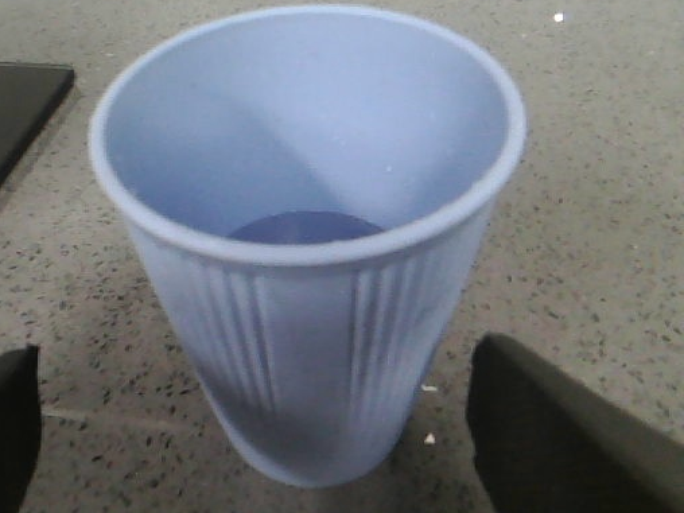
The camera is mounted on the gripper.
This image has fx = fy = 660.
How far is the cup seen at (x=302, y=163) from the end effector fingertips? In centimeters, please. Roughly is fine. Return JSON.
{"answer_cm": 8}

